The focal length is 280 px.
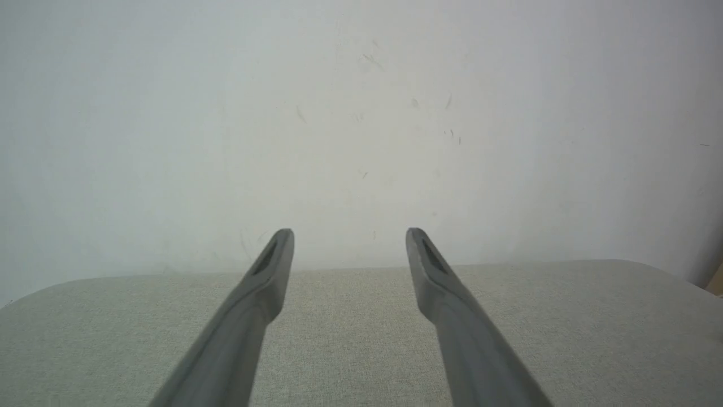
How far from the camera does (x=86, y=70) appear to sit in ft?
1.301

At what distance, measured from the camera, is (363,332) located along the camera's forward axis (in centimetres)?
30.4

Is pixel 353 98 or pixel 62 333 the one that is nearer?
pixel 62 333

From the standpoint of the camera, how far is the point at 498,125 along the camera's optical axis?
52.2 cm

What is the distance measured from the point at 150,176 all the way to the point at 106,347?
0.976 feet

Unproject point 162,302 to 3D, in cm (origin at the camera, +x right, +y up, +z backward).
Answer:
(-25.1, -13.5, -34.8)

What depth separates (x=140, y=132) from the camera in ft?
1.460

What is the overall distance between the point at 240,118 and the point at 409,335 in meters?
0.405

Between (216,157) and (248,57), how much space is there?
6.81 inches

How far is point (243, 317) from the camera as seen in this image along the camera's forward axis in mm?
68

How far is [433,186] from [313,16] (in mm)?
359

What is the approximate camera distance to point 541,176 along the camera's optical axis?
578 mm

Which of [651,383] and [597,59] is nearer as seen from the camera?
[651,383]

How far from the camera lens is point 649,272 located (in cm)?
45.0

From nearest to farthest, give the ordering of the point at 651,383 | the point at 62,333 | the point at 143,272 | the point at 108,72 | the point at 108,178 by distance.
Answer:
the point at 651,383 < the point at 62,333 < the point at 108,72 < the point at 108,178 < the point at 143,272

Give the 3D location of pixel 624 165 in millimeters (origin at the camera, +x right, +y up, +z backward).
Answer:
(587, 68, -596)

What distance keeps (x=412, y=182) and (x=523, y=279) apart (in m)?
0.247

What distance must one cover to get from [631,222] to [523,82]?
49.0 centimetres

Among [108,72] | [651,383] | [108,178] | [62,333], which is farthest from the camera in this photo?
[108,178]

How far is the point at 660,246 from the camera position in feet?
2.325

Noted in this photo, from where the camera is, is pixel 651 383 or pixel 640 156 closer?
pixel 651 383

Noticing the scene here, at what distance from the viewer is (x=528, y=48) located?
0.474 metres

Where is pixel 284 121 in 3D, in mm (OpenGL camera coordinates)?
(-126, 125, -468)
